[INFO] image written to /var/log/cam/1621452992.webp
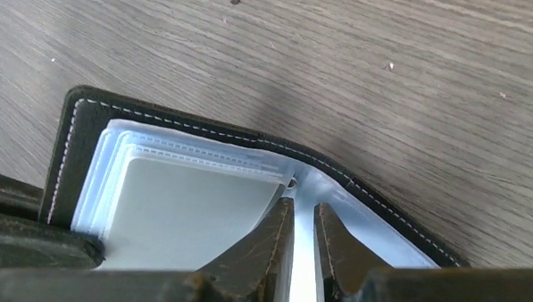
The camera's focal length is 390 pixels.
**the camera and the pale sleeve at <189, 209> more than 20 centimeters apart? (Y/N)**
N.

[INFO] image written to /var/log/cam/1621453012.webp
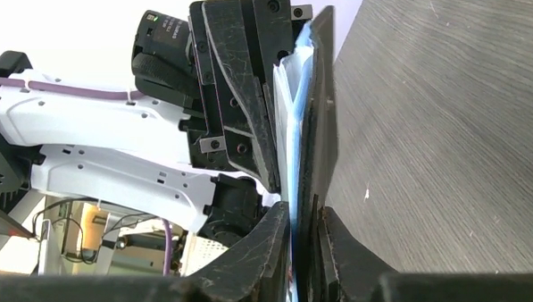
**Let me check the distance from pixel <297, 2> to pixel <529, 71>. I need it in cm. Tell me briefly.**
In the real scene, pixel <297, 2> and pixel <529, 71> are separated by 50.4 centimeters, point to point.

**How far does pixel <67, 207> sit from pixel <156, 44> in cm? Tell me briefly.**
The real-world distance between pixel <156, 44> and pixel <67, 207> is approximately 53.9 centimeters.

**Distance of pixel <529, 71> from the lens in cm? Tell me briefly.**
Along the camera's viewing axis, pixel <529, 71> is 24.0 centimeters out.

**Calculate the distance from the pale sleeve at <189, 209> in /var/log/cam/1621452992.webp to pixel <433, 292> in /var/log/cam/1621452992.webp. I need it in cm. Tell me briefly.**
Straight-line distance, the pale sleeve at <189, 209> in /var/log/cam/1621452992.webp to pixel <433, 292> in /var/log/cam/1621452992.webp: 12.2 centimeters.

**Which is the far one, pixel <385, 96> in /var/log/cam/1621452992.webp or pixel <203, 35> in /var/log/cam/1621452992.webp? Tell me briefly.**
Of pixel <385, 96> in /var/log/cam/1621452992.webp and pixel <203, 35> in /var/log/cam/1621452992.webp, the one sitting further away is pixel <203, 35> in /var/log/cam/1621452992.webp.

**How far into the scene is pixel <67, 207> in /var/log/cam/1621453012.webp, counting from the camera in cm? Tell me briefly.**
From the lens, pixel <67, 207> in /var/log/cam/1621453012.webp is about 74.4 centimeters away.

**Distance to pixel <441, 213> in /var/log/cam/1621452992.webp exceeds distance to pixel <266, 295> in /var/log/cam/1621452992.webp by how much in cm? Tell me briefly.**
Taking pixel <266, 295> in /var/log/cam/1621452992.webp as the reference, pixel <441, 213> in /var/log/cam/1621452992.webp is farther away by 7.5 centimeters.

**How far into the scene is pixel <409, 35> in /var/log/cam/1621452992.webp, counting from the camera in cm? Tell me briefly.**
Looking through the camera, pixel <409, 35> in /var/log/cam/1621452992.webp is about 15.2 centimeters away.

